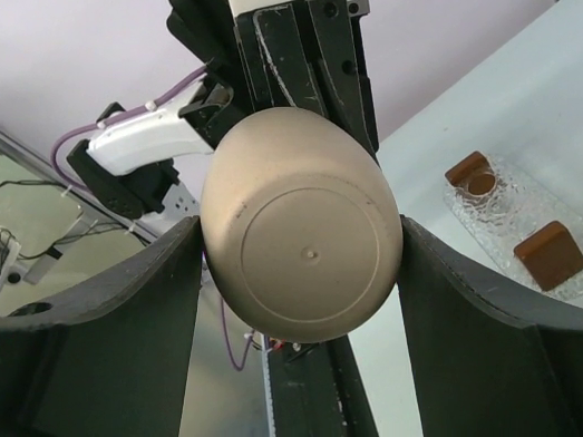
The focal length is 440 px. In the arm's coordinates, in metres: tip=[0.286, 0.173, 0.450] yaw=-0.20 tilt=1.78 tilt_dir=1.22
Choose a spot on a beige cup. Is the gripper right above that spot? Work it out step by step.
Beige cup: pixel (301, 222)
Going straight down, the gripper lands at: (301, 221)
Offset right in the image ≈ 0.014 m
Offset up in the image ≈ -0.026 m
Image right, in the arm's axes = (cos(yaw), sin(yaw)) = (cos(-0.20), sin(-0.20)) = (0.980, -0.199)
Image up, in the arm's axes = (-sin(yaw), cos(yaw)) = (0.199, 0.980)
Move = offset right × image right + offset up × image up = 0.014 × (0.980, -0.199) + (-0.026) × (0.199, 0.980) = (0.009, -0.028) m
Goal = tip + move = (0.286, 0.173) + (0.009, -0.028) = (0.295, 0.145) m
Length of the move = √(0.009² + (-0.028)²) = 0.029 m
Lined up (within 0.02 m)? 0.029 ≥ 0.02, so no
